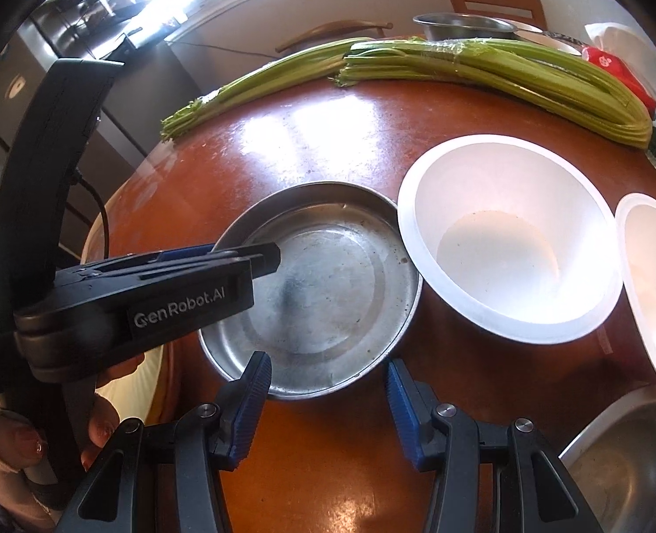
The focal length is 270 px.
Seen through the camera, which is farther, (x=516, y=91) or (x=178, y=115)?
(x=178, y=115)

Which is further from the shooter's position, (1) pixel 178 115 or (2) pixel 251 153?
(1) pixel 178 115

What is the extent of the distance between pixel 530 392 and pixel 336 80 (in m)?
0.384

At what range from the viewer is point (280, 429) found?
0.407 ft

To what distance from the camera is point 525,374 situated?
98mm

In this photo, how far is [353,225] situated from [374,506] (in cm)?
15.9

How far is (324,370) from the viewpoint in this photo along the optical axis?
12.9 cm

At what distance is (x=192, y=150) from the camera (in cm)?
35.3

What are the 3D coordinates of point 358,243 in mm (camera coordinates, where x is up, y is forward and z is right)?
(14, 160, 18)

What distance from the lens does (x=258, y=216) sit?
179 millimetres

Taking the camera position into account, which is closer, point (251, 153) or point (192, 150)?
point (251, 153)

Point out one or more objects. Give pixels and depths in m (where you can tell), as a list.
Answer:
- shallow steel plate [326, 286]: 0.154 m
- steel bowl [618, 470]

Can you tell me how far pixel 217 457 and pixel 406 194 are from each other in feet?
0.383

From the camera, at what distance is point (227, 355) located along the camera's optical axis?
142mm

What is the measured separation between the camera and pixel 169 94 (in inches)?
31.00

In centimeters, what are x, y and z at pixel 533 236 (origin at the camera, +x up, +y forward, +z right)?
(2.0, 12.4, 11.9)

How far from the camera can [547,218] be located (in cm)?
11.1

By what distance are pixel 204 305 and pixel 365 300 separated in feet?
0.286
